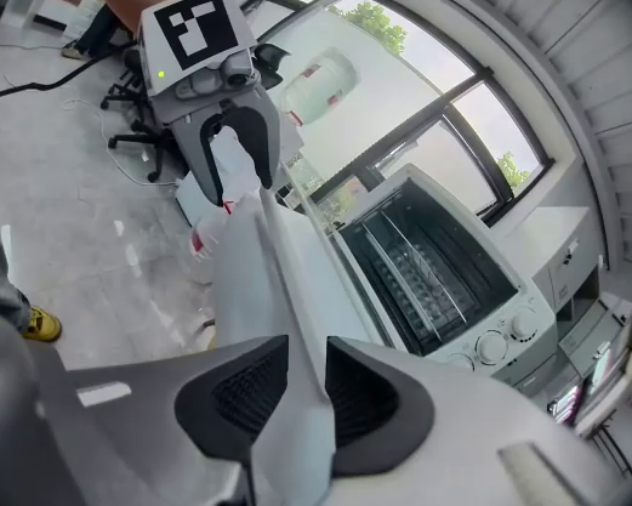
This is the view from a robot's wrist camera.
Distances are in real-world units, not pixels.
Point [180, 212] and point [183, 339] sit about 744 mm from each other.
Between point [137, 256] and point [266, 152], the lens is nearest to point [266, 152].
Compared with point [374, 306], point [341, 134] is farther from the lens by 923 mm.
Relative to the camera, point [188, 344] sits at a depth of 622 mm.
